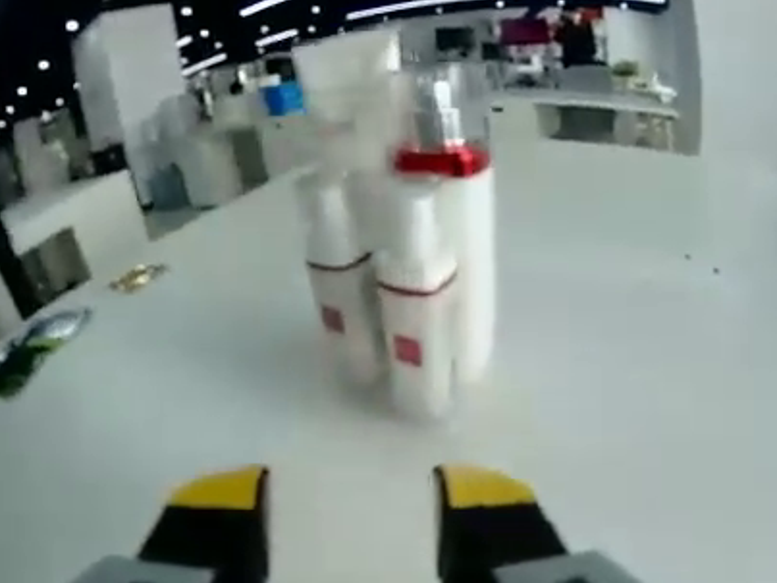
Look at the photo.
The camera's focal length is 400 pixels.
Prompt: Before I do anything, I need to know how wide the smaller bottle seen at (415, 265) is. Use metres. Leave out the unit.
Response: 0.029

